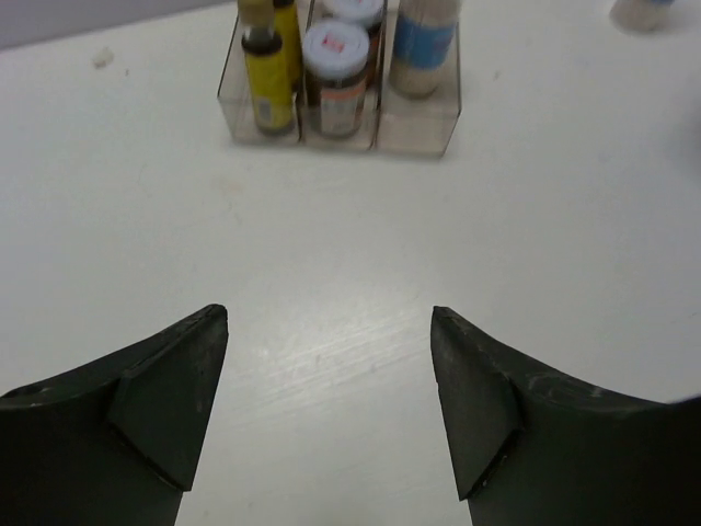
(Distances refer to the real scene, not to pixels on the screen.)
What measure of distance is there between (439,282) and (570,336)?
0.412ft

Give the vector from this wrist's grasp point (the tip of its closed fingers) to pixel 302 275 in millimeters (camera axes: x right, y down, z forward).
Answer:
(-32, -9, 257)

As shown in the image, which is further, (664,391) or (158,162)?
(158,162)

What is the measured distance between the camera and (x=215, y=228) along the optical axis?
425 mm

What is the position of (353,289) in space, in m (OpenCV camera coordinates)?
(0.010, 0.021, 0.402)

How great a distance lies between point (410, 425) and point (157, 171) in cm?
35.5

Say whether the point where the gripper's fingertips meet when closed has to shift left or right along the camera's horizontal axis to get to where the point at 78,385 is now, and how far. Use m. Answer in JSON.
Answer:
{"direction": "left", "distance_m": 0.043}

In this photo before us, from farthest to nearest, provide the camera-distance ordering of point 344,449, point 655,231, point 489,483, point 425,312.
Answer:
point 655,231 → point 425,312 → point 344,449 → point 489,483

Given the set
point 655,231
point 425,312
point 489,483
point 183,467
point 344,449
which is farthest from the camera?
point 655,231

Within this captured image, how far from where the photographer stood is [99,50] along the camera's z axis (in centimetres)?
51.6

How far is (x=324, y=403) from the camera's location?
36.2cm

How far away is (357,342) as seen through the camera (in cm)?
38.3

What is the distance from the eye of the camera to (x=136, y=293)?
0.398 m

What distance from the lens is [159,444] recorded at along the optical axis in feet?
0.315

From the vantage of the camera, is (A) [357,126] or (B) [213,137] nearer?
(A) [357,126]

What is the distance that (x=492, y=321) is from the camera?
1.282 ft

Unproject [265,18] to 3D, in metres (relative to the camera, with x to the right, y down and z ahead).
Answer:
(-0.063, -0.205, 0.351)

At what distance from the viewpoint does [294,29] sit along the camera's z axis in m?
0.427

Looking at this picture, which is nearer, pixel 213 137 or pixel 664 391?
pixel 664 391

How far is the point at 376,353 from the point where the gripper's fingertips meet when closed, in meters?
0.240

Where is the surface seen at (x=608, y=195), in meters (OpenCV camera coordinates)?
(0.278, -0.075, 0.444)

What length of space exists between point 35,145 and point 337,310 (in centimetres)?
37.9

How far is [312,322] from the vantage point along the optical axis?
38.9 cm

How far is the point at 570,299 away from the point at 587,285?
0.024 meters

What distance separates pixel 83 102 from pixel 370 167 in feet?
1.106

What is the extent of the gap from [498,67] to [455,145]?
134 mm

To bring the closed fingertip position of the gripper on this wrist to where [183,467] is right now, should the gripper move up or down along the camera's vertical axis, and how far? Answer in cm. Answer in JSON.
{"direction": "down", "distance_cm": 3.5}
